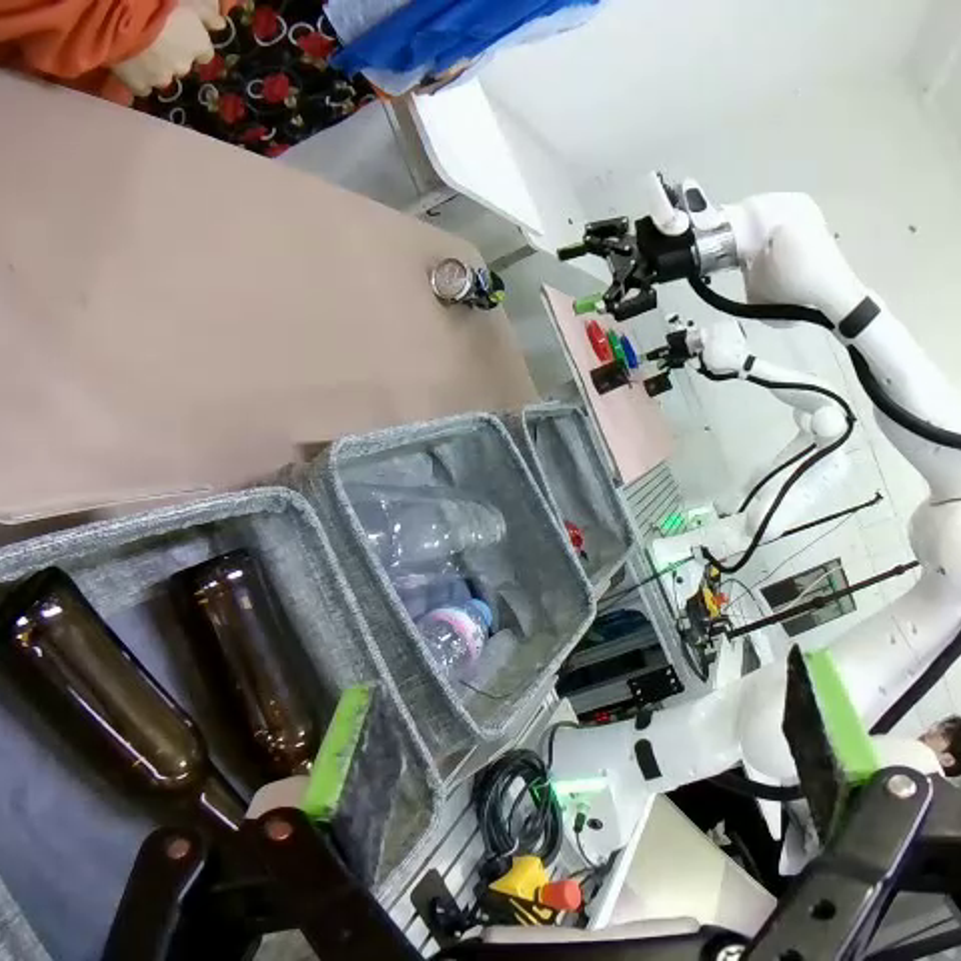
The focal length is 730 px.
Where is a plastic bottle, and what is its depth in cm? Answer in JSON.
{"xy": [455, 631], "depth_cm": 55.9}
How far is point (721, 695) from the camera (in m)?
0.94
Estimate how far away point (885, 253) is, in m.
3.02
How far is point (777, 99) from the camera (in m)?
2.97
